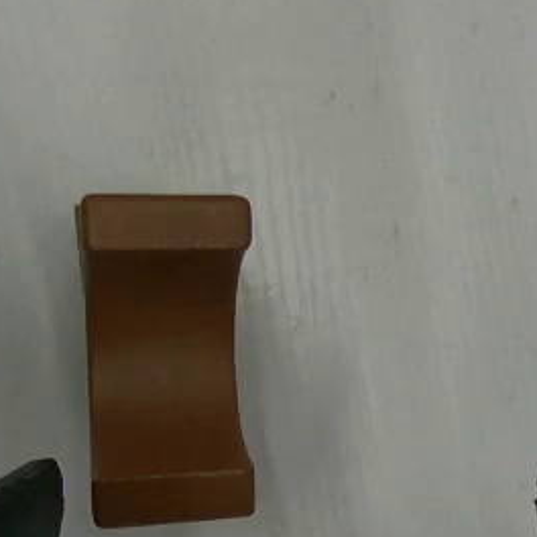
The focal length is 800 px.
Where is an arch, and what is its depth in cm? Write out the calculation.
Pixel: (167, 359)
Edge pixels: (164, 195), (167, 523)
Apparent size = sqrt((167 - 164)^2 + (523 - 195)^2) = 328 px
Physical size ≈ 5.8 cm
Distance from the camera = focal length * physical size / apparent size = 800 * 5.8 / 328 = 14.1 cm
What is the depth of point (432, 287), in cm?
21.5
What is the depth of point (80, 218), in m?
0.14
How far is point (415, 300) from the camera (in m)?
0.21
